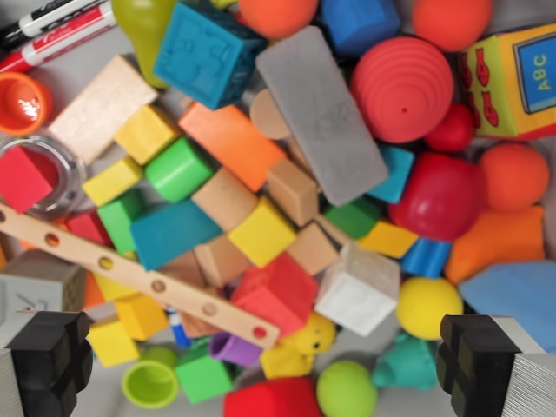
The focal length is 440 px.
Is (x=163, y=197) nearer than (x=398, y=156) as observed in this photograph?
No

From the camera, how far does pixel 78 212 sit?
1.354ft

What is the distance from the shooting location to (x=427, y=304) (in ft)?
1.349

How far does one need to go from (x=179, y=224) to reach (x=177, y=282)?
2.05 inches

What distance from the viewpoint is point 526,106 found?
345 millimetres

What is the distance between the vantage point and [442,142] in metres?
0.379

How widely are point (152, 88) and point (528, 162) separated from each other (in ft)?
1.072

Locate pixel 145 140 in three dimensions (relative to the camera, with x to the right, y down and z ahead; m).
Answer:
(-0.117, -0.059, 0.373)

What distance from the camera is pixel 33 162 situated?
37.2cm

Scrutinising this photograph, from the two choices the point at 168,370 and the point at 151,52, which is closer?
the point at 151,52

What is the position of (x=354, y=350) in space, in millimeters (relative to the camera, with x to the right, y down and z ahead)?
(77, 153, 479)

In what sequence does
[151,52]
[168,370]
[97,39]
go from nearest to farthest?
[151,52] → [97,39] → [168,370]

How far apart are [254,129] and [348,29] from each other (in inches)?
4.40

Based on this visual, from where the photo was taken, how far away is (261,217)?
1.261ft

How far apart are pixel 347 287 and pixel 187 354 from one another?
0.623 ft

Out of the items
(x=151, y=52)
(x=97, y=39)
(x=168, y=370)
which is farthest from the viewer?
(x=168, y=370)

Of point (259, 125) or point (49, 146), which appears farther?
point (49, 146)

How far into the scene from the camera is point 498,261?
406 millimetres

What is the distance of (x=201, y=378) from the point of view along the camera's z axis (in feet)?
1.467

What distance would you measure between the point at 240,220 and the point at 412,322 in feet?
0.625

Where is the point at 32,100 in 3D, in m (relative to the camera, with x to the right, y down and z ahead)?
(-0.224, -0.098, 0.396)

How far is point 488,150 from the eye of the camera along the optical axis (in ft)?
1.309

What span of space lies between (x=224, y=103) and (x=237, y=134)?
0.160ft
